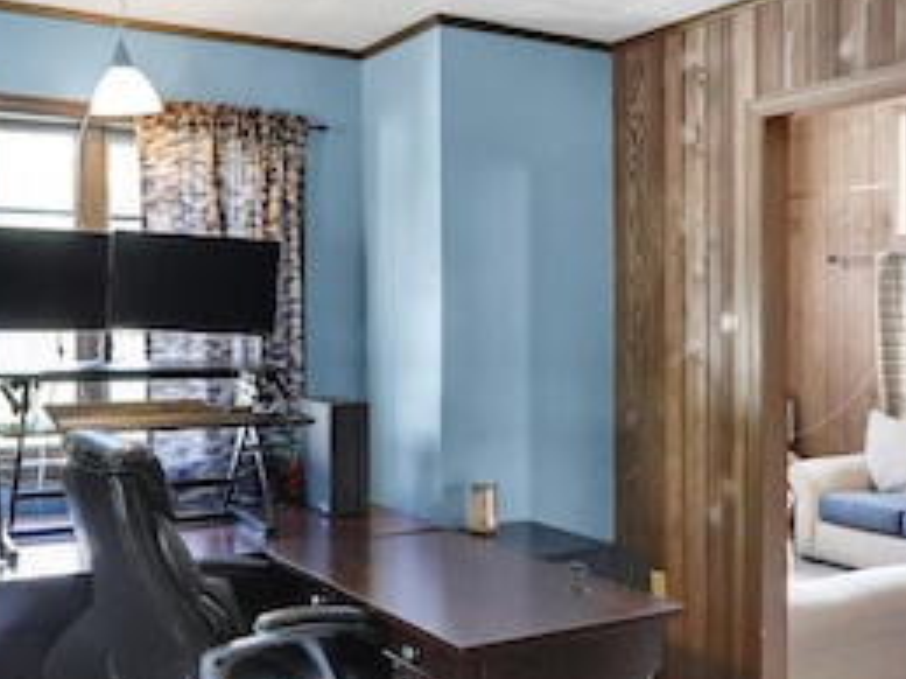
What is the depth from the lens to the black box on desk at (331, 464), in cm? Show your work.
Edge pixels: (335, 397), (335, 518)
Physical size parallel to the image plane ≈ 40.1 cm
Size in pixels = 518 − 397 = 121 px
Focal length ≈ 1020 px
Depth = focal length × physical size ÷ size in pixels = 1020 × 40.1 ÷ 121 = 338.0 cm
